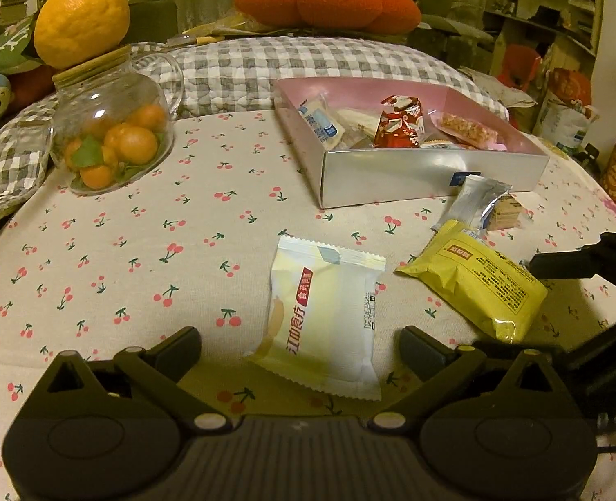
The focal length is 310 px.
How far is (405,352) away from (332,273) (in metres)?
0.06

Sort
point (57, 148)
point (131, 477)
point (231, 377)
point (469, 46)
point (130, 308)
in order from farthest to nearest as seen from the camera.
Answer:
point (469, 46) → point (57, 148) → point (130, 308) → point (231, 377) → point (131, 477)

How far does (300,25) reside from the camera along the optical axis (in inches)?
17.02

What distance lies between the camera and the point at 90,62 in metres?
0.17

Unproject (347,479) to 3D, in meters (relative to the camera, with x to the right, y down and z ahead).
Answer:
(0.007, 0.038, 0.040)

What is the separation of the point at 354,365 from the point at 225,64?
1.196 feet

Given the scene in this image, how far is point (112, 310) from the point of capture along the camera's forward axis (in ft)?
0.50

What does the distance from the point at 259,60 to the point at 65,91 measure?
9.31 inches

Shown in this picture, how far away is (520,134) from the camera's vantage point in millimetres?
259

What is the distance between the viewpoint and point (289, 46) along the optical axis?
1.169ft

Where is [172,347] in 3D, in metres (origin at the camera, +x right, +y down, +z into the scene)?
(-0.055, 0.039, 0.110)

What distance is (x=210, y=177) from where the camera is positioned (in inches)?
9.65

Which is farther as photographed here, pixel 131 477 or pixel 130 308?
pixel 130 308

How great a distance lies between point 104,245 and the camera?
189mm

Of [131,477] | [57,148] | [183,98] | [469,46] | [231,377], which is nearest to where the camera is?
[131,477]

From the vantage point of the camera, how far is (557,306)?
157 millimetres

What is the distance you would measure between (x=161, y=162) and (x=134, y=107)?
65 millimetres

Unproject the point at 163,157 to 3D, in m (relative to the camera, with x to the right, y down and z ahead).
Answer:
(-0.145, -0.096, 0.273)

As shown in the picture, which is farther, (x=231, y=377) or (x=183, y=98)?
(x=183, y=98)

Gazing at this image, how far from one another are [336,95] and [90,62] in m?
0.28

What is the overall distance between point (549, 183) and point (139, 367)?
0.42m

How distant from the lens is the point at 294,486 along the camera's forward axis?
39 millimetres

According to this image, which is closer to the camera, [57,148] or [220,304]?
[220,304]
